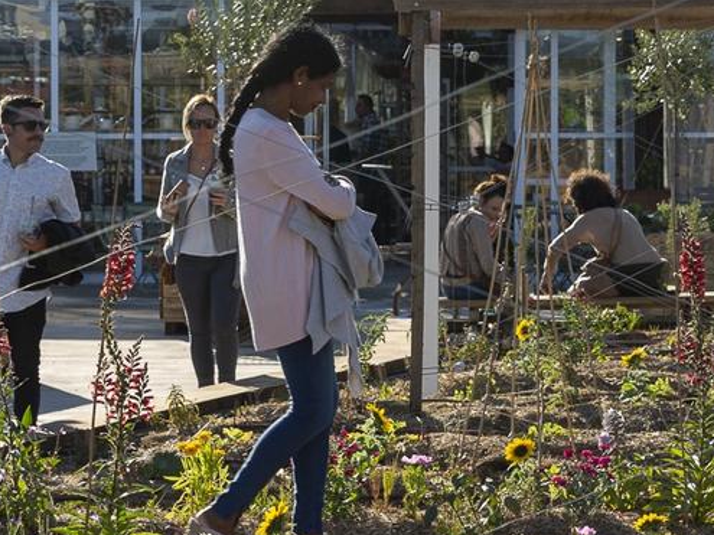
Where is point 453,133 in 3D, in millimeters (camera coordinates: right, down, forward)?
(931, -1291, 19459)

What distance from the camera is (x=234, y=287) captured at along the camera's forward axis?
29.8 feet

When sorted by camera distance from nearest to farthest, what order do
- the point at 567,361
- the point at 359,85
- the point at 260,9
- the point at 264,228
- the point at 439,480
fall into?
the point at 264,228, the point at 439,480, the point at 567,361, the point at 260,9, the point at 359,85

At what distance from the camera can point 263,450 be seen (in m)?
5.24

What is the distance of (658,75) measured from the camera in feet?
51.2

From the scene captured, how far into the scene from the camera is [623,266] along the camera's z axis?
1045 centimetres

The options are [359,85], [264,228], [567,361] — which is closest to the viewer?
[264,228]

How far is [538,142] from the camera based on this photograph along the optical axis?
8403mm

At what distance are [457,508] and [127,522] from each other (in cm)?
125

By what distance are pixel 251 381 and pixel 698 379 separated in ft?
10.4

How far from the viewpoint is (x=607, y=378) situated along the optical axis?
347 inches

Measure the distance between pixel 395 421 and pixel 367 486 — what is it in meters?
1.40

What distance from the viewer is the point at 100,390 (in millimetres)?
5858

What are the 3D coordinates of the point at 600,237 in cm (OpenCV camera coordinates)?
(126, -16, 1041)

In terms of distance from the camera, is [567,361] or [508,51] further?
[508,51]

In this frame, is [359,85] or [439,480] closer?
[439,480]

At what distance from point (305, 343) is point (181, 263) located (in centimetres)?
385

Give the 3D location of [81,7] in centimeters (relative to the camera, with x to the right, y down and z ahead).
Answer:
(-257, -242, 1893)

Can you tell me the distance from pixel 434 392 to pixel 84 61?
437 inches

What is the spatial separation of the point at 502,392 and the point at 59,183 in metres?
2.18

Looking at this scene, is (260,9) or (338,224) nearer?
(338,224)

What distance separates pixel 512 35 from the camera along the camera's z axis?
65.0ft

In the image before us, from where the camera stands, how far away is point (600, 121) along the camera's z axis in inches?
761
